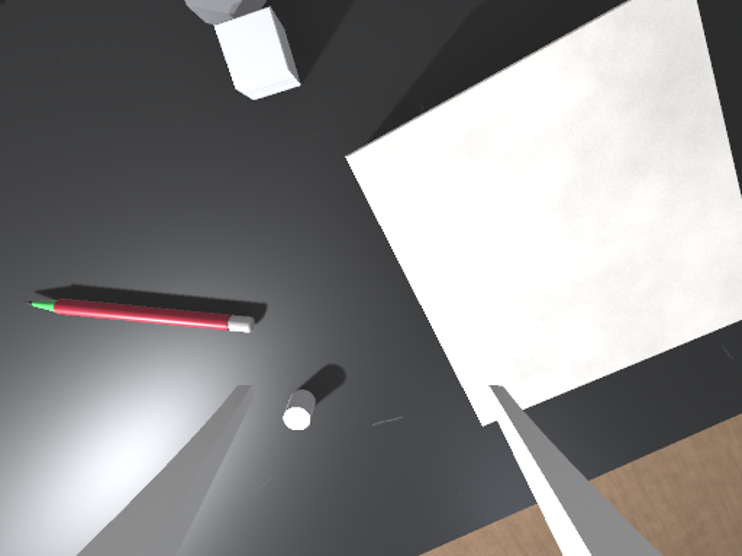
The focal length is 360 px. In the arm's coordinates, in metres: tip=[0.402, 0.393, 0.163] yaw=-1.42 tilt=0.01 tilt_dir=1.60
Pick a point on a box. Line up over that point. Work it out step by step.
Box: at (568, 207)
Spot straight below the gripper: (372, 267)
Gap right in the picture ≈ 0.091 m
Gap up in the picture ≈ 0.042 m
Picture right, in the arm's axes = (cos(yaw), sin(yaw)) = (cos(-1.42), sin(-1.42)) = (0.150, -0.989)
Picture up, in the arm's axes = (-sin(yaw), cos(yaw)) = (0.989, 0.150)
Move = gap right × picture right + gap up × picture up = 0.091 × (0.150, -0.989) + 0.042 × (0.989, 0.150) = (0.055, -0.084) m
New position = tip + move = (0.402, 0.393) + (0.055, -0.084) = (0.457, 0.309) m
Distance to move = √(0.055² + (-0.084)²) = 0.100 m
Lined up to begin with (within 0.02 m)? 0.100 ≥ 0.02, so no
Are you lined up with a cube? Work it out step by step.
Cube: at (258, 54)
Spot straight below the gripper: (372, 267)
Gap right in the picture ≈ -0.054 m
Gap up in the picture ≈ 0.111 m
Picture right, in the arm's axes = (cos(yaw), sin(yaw)) = (cos(-1.42), sin(-1.42)) = (0.150, -0.989)
Picture up, in the arm's axes = (-sin(yaw), cos(yaw)) = (0.989, 0.150)
Move = gap right × picture right + gap up × picture up = -0.054 × (0.150, -0.989) + 0.111 × (0.989, 0.150) = (0.102, 0.070) m
New position = tip + move = (0.402, 0.393) + (0.102, 0.070) = (0.504, 0.463) m
Distance to move = √(0.102² + 0.070²) = 0.124 m
Lined up (within 0.02 m)? 0.124 ≥ 0.02, so no
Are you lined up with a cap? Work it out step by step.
Cap: at (299, 410)
Spot straight below the gripper: (372, 267)
Gap right in the picture ≈ -0.048 m
Gap up in the picture ≈ -0.092 m
Picture right, in the arm's axes = (cos(yaw), sin(yaw)) = (cos(-1.42), sin(-1.42)) = (0.150, -0.989)
Picture up, in the arm's axes = (-sin(yaw), cos(yaw)) = (0.989, 0.150)
Move = gap right × picture right + gap up × picture up = -0.048 × (0.150, -0.989) + (-0.092) × (0.989, 0.150) = (-0.098, 0.034) m
New position = tip + move = (0.402, 0.393) + (-0.098, 0.034) = (0.304, 0.427) m
Distance to move = √((-0.098)² + 0.034²) = 0.104 m
Lined up (within 0.02 m)? 0.104 ≥ 0.02, so no
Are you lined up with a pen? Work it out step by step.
Pen: at (147, 314)
Spot straight below the gripper: (372, 267)
Gap right in the picture ≈ -0.143 m
Gap up in the picture ≈ -0.029 m
Picture right, in the arm's axes = (cos(yaw), sin(yaw)) = (cos(-1.42), sin(-1.42)) = (0.150, -0.989)
Picture up, in the arm's axes = (-sin(yaw), cos(yaw)) = (0.989, 0.150)
Move = gap right × picture right + gap up × picture up = -0.143 × (0.150, -0.989) + (-0.029) × (0.989, 0.150) = (-0.050, 0.137) m
New position = tip + move = (0.402, 0.393) + (-0.050, 0.137) = (0.352, 0.530) m
Distance to move = √((-0.050)² + 0.137²) = 0.146 m
Lined up (within 0.02 m)? 0.146 ≥ 0.02, so no
